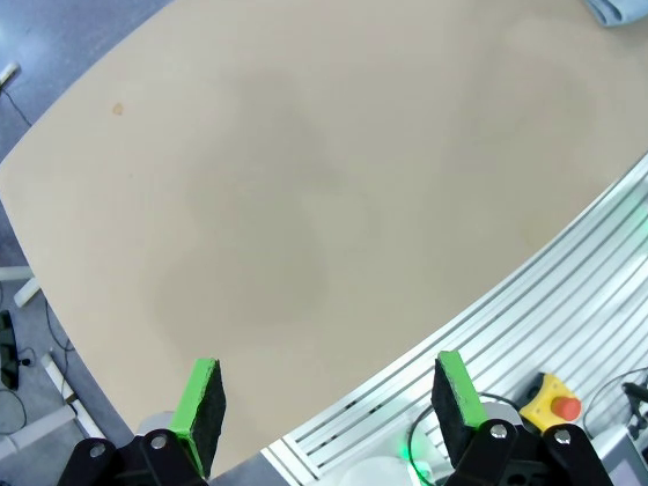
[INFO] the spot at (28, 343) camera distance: 146 centimetres.
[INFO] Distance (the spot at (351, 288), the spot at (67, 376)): 151 centimetres.
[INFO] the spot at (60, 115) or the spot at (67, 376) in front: The spot at (60, 115).
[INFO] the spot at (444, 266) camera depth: 50 centimetres.
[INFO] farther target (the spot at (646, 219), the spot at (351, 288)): The spot at (646, 219).
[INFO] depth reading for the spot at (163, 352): 51 centimetres.
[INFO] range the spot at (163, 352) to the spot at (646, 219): 83 centimetres.
